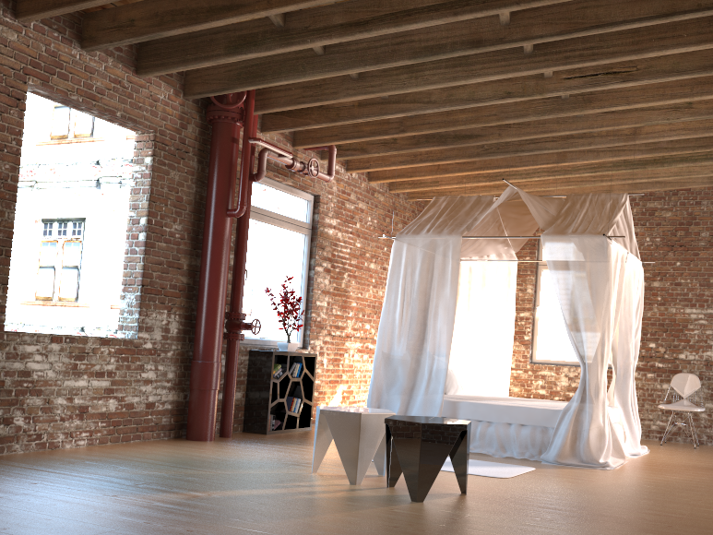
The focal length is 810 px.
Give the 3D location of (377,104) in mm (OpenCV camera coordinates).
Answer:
(206, -1568, 7962)

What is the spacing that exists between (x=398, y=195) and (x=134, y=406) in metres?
5.45

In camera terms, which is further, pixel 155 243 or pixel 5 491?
pixel 155 243

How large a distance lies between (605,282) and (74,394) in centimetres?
463

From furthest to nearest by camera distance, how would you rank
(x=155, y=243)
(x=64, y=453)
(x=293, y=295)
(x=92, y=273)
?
(x=92, y=273) → (x=293, y=295) → (x=155, y=243) → (x=64, y=453)

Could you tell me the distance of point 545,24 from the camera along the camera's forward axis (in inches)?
235

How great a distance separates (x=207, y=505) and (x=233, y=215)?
3.61m

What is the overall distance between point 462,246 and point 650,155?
234 centimetres

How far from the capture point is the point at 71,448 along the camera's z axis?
21.3ft

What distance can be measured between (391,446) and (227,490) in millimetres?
1132

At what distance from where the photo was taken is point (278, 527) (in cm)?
406

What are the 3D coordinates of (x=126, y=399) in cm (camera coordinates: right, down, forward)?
(-193, 112, 700)

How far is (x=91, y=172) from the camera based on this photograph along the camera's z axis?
74.5 feet

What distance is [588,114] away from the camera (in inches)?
320

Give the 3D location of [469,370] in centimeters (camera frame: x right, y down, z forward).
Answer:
(138, 125, 977)

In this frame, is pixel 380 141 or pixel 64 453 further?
pixel 380 141

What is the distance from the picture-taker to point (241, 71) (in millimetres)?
7311

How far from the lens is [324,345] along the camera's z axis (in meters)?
9.75

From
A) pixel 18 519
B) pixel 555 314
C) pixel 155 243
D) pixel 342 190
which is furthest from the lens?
pixel 555 314

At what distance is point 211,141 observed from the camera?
7.75 meters

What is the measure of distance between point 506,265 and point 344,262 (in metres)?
2.00

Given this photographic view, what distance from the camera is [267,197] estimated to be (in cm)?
889

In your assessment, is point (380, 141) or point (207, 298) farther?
point (380, 141)
